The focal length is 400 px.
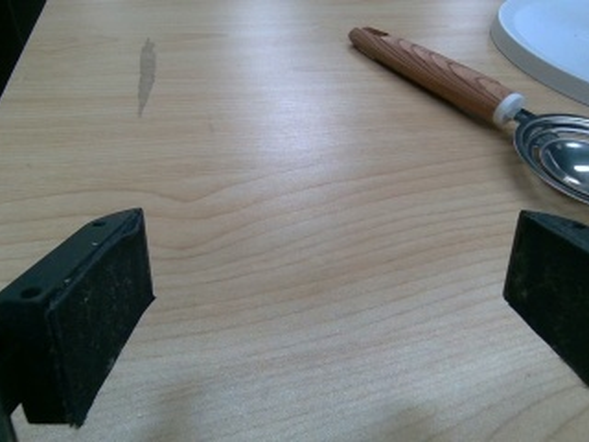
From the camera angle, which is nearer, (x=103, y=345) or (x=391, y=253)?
(x=103, y=345)

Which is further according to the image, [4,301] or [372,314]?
[372,314]

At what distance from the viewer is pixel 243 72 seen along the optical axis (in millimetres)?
244

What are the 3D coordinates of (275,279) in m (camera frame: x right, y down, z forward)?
(-0.007, 0.021, 0.145)

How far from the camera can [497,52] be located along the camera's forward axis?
288mm

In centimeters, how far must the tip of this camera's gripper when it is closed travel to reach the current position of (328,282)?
3.5

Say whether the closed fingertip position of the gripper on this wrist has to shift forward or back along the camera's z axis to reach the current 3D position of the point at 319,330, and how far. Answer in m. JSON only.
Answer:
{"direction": "forward", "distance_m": 0.019}

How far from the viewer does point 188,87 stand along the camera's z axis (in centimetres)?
22.8

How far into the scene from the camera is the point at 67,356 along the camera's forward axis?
0.208 feet

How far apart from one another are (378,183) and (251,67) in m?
0.122

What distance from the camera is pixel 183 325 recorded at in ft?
0.427

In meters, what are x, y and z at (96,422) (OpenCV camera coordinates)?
(-0.055, 0.056, 0.109)

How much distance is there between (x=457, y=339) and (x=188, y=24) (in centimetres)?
27.1

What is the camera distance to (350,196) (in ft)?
0.580

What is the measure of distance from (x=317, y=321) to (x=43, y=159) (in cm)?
14.4

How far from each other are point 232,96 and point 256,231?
0.101 m

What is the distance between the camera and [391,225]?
16.6 cm

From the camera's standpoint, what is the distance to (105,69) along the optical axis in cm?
23.7

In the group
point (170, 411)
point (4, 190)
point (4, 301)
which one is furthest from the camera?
point (4, 190)

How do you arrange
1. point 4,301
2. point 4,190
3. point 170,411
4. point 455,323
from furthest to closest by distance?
point 4,190
point 455,323
point 170,411
point 4,301

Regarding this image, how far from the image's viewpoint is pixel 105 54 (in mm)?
249

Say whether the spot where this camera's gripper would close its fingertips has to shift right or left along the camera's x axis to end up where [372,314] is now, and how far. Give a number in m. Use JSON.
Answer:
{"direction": "right", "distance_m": 0.019}

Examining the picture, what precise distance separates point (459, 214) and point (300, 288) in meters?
0.080

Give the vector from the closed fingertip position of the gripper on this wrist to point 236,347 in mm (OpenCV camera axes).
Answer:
(-26, 33, 13)

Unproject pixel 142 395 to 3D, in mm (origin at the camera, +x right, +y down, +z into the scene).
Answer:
(-44, 51, 115)

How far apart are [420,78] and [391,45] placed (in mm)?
33

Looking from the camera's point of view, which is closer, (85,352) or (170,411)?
(85,352)
